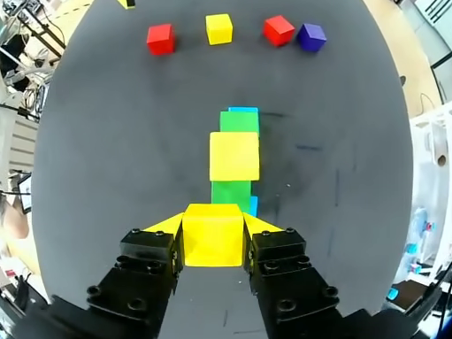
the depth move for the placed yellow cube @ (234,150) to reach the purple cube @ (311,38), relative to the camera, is farther
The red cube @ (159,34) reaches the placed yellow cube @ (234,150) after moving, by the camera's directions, 8.5 cm right, 14.4 cm down and 8.2 cm back.
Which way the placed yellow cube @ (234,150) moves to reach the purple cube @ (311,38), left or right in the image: right.
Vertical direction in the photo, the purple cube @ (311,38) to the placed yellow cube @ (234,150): down.
